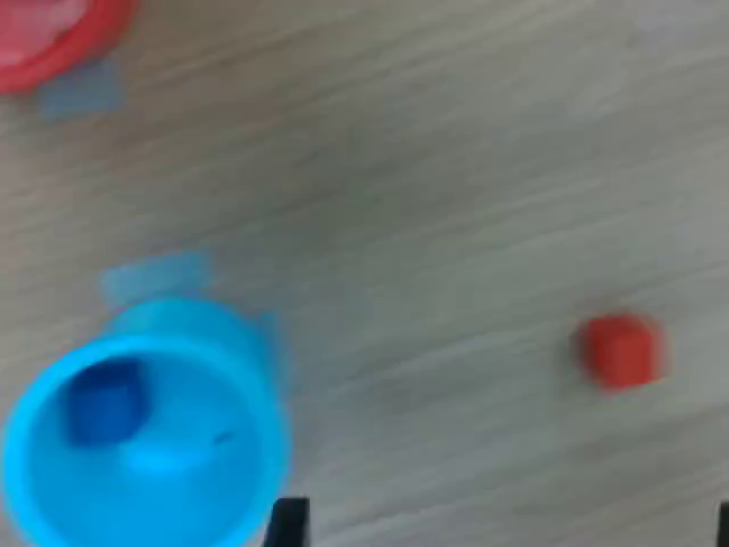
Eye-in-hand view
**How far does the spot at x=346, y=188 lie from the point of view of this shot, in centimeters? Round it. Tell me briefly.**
The depth of the spot at x=346, y=188 is 31 centimeters.

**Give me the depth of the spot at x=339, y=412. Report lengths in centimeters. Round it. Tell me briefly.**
In this image, the depth of the spot at x=339, y=412 is roughly 34 centimeters.

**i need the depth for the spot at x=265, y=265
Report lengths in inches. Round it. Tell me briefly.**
The spot at x=265, y=265 lies at roughly 12 inches from the camera.

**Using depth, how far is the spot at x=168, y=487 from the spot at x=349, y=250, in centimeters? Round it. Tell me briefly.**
The distance of the spot at x=168, y=487 from the spot at x=349, y=250 is about 14 centimeters.

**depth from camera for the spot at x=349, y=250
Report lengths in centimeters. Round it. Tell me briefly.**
The spot at x=349, y=250 sits 32 centimeters from the camera.

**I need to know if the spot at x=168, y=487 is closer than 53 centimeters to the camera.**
Yes

